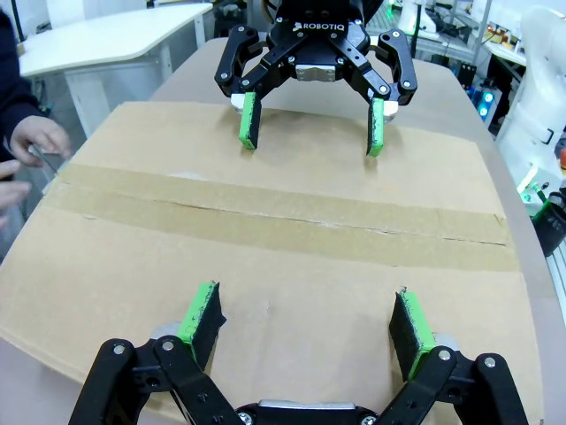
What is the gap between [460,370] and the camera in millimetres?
89

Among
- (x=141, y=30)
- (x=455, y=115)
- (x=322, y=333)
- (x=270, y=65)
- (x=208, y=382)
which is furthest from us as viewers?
(x=141, y=30)

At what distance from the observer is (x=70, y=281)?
6.35 inches

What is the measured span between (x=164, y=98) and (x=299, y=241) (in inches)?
17.47

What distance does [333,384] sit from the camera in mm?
132

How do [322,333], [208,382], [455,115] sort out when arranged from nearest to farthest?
[208,382] < [322,333] < [455,115]

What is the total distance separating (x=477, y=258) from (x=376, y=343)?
8.9cm

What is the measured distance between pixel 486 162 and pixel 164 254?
0.453 meters

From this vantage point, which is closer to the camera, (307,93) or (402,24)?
(307,93)

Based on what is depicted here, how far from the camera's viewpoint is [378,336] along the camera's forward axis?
147mm

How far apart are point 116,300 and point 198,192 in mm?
89

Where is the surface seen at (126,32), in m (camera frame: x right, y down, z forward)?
(-0.516, -0.606, 0.842)

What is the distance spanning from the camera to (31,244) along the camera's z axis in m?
0.176

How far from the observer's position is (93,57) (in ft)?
2.321

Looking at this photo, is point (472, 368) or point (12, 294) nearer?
point (472, 368)

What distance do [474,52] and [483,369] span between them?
177.1 cm

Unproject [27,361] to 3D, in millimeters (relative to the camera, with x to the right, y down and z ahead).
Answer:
(-241, 136, 210)

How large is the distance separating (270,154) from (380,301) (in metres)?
0.133

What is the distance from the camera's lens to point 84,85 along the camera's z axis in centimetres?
143.7

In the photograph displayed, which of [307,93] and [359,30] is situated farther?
[307,93]

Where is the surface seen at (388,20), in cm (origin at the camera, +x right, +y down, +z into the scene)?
(57.6, -107.4, 146.6)

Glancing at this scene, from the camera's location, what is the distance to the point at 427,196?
209mm

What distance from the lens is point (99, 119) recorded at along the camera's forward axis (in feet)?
5.228
